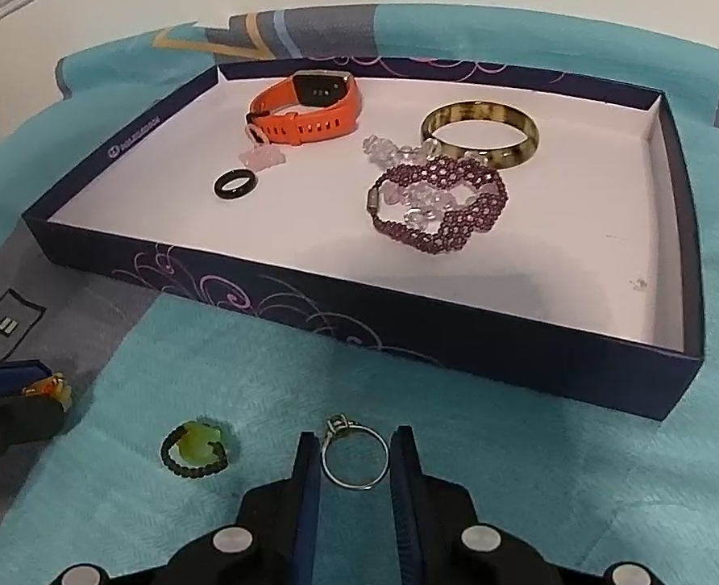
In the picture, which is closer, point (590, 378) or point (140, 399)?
point (590, 378)

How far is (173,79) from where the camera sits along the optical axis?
0.445 metres

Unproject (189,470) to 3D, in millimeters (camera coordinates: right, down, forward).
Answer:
(-47, 48, 124)

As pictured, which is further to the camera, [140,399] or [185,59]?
[185,59]

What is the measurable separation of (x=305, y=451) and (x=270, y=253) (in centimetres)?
11.4

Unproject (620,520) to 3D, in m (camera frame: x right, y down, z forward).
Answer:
(0.071, 0.060, 0.109)

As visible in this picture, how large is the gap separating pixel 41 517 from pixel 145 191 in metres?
0.190

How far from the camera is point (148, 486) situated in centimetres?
13.8

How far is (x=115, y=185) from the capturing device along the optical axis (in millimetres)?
263

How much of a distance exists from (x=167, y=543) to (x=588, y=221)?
19.8 centimetres

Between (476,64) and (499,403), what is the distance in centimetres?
20.1

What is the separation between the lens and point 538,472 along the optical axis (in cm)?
12.4

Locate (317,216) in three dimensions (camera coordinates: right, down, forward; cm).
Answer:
(-1.9, -3.4, 21.9)

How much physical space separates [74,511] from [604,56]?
0.377m

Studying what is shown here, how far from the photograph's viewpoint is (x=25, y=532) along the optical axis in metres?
0.127

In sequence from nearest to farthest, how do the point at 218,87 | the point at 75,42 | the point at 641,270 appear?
the point at 641,270
the point at 218,87
the point at 75,42

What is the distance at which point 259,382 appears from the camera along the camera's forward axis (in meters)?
0.161

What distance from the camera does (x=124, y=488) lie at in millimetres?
138

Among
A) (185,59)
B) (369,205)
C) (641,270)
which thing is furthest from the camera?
(185,59)

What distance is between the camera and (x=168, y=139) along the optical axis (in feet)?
0.967

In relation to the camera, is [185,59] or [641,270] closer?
[641,270]

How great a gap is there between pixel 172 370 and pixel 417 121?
18.8 centimetres

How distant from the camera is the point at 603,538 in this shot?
0.351 ft
